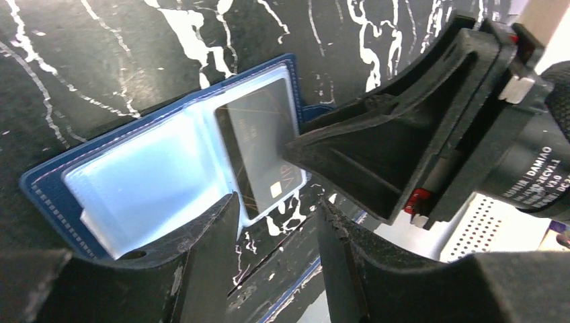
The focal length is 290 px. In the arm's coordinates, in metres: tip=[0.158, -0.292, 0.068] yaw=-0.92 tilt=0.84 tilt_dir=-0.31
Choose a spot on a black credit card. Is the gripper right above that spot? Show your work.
Black credit card: at (254, 119)
Going straight down, the gripper lands at: (226, 170)
Offset right in the picture ≈ 0.021 m
Offset up in the picture ≈ 0.028 m
Picture right, in the arm's axes = (cos(yaw), sin(yaw)) = (cos(-0.92), sin(-0.92)) = (0.606, -0.796)
Picture up, in the arm's axes = (-sin(yaw), cos(yaw)) = (0.796, 0.606)
Move = offset right × picture right + offset up × picture up = 0.021 × (0.606, -0.796) + 0.028 × (0.796, 0.606) = (0.035, 0.000) m
Goal = tip + move = (0.158, -0.292) + (0.035, 0.000) = (0.193, -0.292) m
Distance to move = √(0.035² + 0.000²) = 0.035 m
Lined up (within 0.02 m)? 0.035 ≥ 0.02, so no
